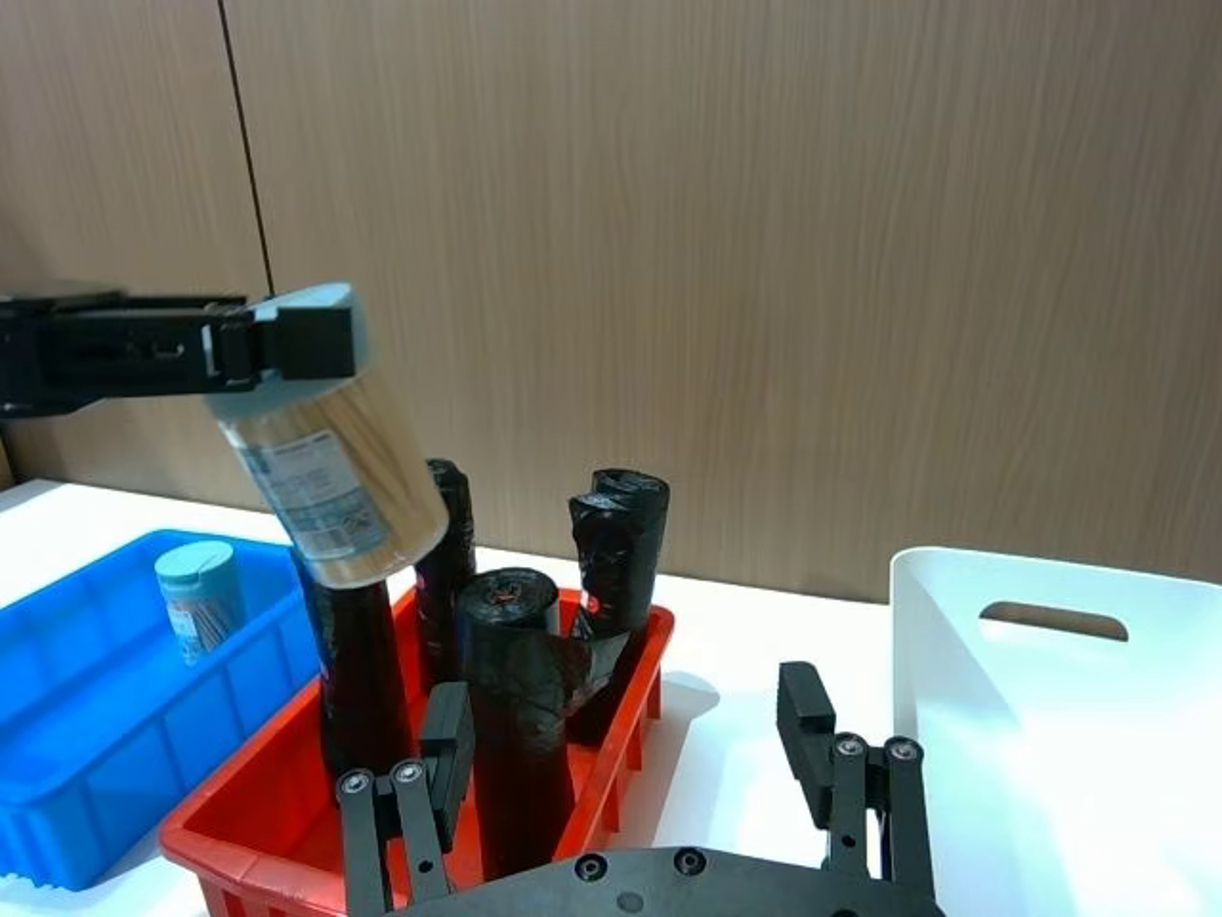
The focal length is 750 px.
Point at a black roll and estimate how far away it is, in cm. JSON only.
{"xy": [367, 734], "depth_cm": 39.0}
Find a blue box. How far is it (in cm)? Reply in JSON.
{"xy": [100, 621], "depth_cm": 53.5}
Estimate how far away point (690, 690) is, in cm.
51.4
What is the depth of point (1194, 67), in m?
0.428
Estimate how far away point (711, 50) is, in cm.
50.5
